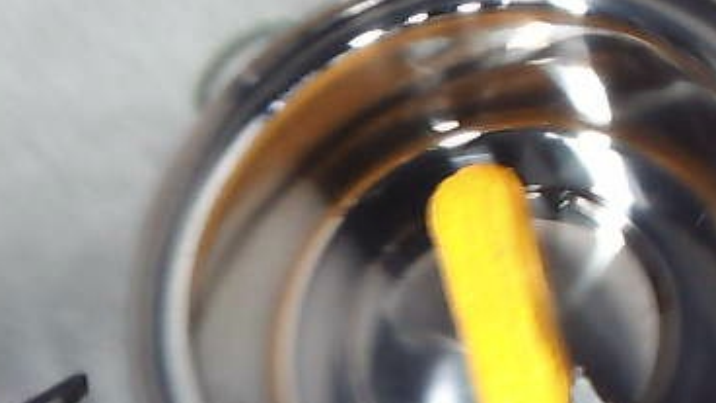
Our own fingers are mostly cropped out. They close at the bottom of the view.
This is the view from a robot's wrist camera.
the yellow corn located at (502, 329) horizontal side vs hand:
right
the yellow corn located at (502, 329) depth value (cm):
32.6
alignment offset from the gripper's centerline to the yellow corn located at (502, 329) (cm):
right 6.4, down 8.1
